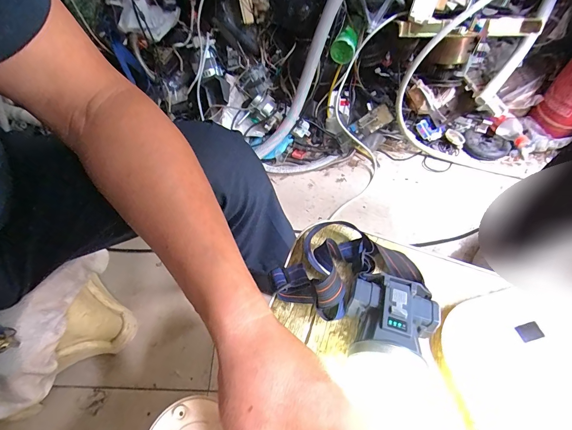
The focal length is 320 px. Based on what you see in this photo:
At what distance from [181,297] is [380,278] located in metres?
0.63

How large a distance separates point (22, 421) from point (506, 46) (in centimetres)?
147.8

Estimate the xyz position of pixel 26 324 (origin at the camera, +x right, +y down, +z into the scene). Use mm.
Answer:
(-372, 157, 452)

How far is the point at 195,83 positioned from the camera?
0.95 metres

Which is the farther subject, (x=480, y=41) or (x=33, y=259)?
(x=480, y=41)

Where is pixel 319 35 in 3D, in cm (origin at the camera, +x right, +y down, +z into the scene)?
(9.4, -50.4, 88.7)

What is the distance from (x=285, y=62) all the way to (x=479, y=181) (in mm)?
694

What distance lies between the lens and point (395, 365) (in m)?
0.22

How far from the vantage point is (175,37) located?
0.98m

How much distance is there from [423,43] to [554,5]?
366 mm

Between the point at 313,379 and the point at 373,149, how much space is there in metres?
0.91

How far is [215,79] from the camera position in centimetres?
92.3

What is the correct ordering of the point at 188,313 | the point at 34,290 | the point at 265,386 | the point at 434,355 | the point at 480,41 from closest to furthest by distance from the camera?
1. the point at 265,386
2. the point at 434,355
3. the point at 34,290
4. the point at 188,313
5. the point at 480,41

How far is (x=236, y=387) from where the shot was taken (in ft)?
0.58

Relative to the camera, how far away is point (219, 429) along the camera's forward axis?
0.24 metres

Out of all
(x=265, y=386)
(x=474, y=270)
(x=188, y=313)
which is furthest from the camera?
(x=188, y=313)

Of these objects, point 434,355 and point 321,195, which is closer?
point 434,355

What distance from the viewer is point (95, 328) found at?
635 mm

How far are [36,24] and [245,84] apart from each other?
79.6 cm

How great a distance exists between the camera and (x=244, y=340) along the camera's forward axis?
0.614 feet

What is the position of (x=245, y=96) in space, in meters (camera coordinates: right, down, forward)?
(-0.124, -0.366, 0.975)

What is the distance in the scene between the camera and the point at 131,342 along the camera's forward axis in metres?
0.72

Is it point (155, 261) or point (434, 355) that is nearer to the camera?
point (434, 355)
